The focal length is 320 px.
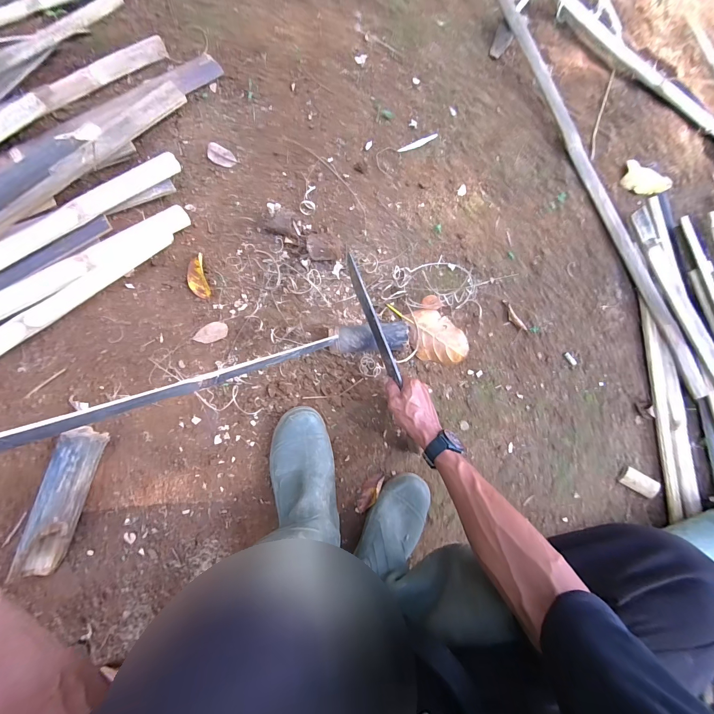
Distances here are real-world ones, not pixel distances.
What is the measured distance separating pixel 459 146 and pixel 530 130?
0.16 m

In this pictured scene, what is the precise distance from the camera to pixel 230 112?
1.923 ft

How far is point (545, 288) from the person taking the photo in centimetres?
62.5

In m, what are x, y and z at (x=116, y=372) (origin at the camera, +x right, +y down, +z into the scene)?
(-0.394, 0.025, 0.521)

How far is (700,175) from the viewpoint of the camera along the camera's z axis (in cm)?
71.5

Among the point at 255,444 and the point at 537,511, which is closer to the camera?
the point at 255,444

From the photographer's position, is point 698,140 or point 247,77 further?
point 698,140

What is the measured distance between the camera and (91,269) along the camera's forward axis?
1.667 feet

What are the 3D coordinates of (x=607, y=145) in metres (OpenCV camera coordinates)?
(0.520, -0.439, 0.660)

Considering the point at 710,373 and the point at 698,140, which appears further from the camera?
the point at 698,140

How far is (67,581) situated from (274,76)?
92.3cm

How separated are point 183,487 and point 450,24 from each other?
1.04 metres

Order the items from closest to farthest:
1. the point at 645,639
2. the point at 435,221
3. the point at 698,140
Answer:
the point at 645,639 → the point at 435,221 → the point at 698,140

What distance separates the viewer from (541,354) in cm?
62.7

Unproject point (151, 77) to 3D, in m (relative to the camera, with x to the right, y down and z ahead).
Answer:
(-0.374, -0.510, 0.580)

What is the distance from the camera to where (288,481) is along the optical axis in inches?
20.15

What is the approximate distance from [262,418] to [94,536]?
31.2 cm

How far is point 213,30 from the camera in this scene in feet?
1.95

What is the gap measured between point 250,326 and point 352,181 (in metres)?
0.34

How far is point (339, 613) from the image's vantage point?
0.27 m

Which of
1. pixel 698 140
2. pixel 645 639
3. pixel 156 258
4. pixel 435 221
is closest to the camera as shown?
pixel 645 639

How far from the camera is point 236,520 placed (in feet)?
1.78

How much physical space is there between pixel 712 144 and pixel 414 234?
0.74m
